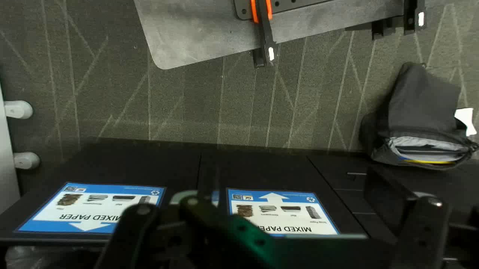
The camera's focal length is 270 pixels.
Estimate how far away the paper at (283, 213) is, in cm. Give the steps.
Actual size ~ 27.7 cm
Edge pixels: (229, 211), (328, 215)
Size in pixels = sqrt((328 - 229)**2 + (215 - 211)**2) = 99 px
Depth = focal length * actual size / size in pixels = 270 * 27.7 / 99 = 75.5 cm
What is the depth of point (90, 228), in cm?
64.1
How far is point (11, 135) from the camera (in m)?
1.198
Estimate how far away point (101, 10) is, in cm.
106.7
